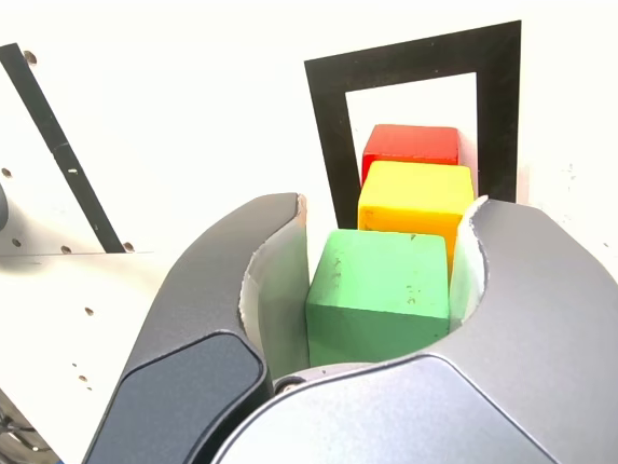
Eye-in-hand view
the surface at column 453, row 0 distance from lens - 17.9 centimetres
the surface at column 145, row 48 depth value - 22.7 centimetres
estimated depth of the surface at column 139, row 358 - 7.1 centimetres
distance from camera to the surface at column 307, row 141 - 23.1 centimetres
the surface at column 151, row 352 distance from lens - 7.2 centimetres
depth of the surface at column 18, row 330 - 42.6 centimetres
